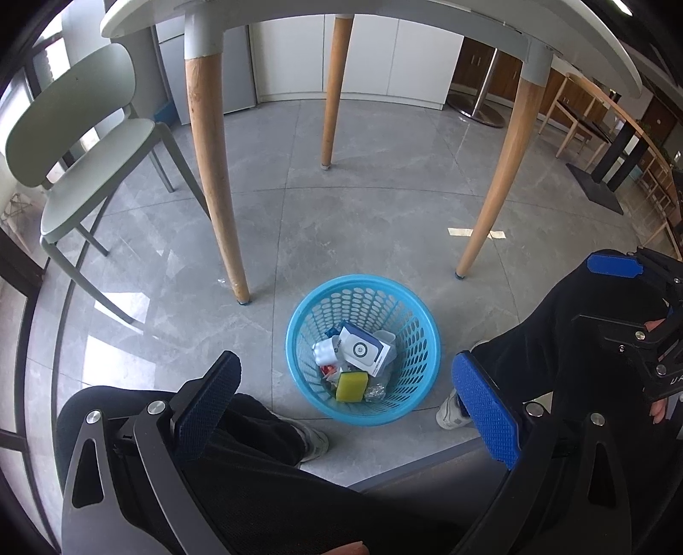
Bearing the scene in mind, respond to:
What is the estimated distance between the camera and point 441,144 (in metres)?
1.166

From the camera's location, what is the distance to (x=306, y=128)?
1.151m

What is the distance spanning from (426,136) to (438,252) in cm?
76.5

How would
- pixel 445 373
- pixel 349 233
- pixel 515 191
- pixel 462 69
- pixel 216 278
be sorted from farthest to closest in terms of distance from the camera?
1. pixel 462 69
2. pixel 515 191
3. pixel 349 233
4. pixel 216 278
5. pixel 445 373

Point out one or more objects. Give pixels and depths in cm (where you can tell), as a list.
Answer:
- grey tiled floor (363, 222): 87.6 cm
- white box (365, 348): 53.8 cm
- blue basket (302, 309): 45.3 cm
- pale green chair (86, 149)
- white table (341, 13)
- yellow sponge (351, 386): 51.6 cm

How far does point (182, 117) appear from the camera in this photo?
111.4cm

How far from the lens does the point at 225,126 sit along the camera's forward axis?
117.4 cm

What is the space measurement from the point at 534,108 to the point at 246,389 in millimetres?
880

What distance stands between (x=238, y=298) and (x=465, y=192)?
3.174ft

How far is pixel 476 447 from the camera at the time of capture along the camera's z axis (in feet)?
0.637

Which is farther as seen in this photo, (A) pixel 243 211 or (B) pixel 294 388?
(A) pixel 243 211

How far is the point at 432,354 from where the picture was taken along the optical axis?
0.441m

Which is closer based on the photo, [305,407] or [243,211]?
[305,407]

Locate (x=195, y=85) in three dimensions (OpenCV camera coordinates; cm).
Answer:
(-17.7, -23.2, 20.6)

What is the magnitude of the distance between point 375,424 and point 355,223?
65.4 cm

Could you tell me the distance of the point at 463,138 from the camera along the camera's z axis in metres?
1.239

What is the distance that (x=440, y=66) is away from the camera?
1.072 m

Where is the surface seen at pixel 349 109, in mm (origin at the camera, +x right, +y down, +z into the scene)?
(21, -991, 1277)
